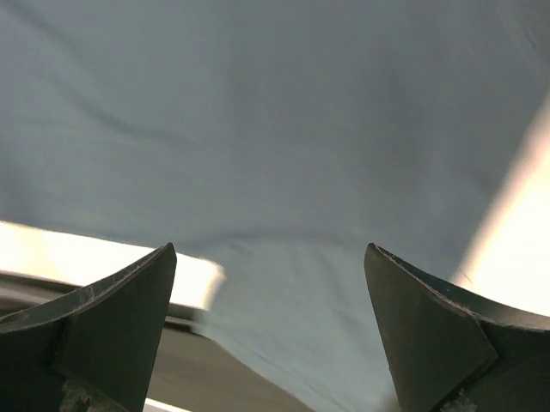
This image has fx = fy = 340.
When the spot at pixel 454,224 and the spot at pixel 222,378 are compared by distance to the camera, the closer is the spot at pixel 454,224.
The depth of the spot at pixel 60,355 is 2.7 inches.
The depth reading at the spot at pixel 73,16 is 12.9 inches.
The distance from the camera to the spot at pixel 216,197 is 12.8 inches.
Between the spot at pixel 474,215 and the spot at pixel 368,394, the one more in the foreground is the spot at pixel 474,215.
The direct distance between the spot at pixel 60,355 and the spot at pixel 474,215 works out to 10.4 inches.
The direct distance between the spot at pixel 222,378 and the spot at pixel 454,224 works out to 11.8 inches.
